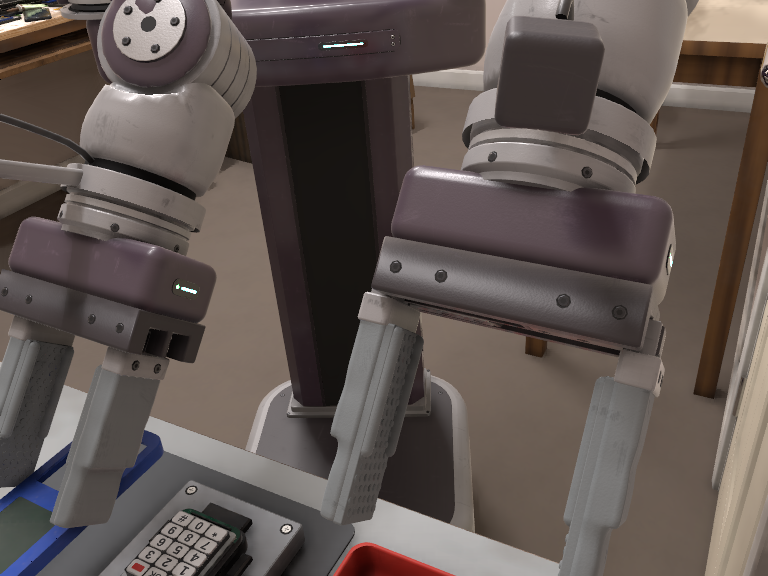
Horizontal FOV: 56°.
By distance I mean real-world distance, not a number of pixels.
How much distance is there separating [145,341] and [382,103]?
743mm

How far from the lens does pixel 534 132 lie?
0.790 feet

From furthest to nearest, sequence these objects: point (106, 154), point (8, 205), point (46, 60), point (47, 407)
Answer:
point (8, 205) → point (46, 60) → point (47, 407) → point (106, 154)

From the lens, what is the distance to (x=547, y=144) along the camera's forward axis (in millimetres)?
240

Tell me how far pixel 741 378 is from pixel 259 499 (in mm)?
1092

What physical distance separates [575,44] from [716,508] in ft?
4.634

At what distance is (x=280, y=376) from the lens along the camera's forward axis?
1.836 meters

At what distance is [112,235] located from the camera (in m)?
0.336

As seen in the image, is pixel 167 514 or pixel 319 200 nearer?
pixel 167 514

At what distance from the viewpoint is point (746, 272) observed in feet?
6.880

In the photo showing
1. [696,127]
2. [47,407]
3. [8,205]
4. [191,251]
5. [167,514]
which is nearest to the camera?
[47,407]

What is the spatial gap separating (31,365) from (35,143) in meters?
2.864

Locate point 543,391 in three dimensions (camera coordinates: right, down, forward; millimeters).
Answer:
(381, 247, 1717)

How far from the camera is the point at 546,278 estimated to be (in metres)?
0.236

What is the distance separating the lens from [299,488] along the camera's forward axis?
45.3cm

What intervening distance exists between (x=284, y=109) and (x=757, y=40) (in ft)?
2.777

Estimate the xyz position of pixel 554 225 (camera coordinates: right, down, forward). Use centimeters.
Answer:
(5.6, -2.1, 23.8)

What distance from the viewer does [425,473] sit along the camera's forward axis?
47.01 inches

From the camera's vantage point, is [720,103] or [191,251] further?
[720,103]

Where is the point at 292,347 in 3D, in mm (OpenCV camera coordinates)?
(-161, 104, 1262)

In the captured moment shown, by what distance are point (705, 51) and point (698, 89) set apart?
7.209 ft

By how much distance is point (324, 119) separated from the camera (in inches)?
40.67

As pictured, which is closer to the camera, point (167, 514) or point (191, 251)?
point (167, 514)
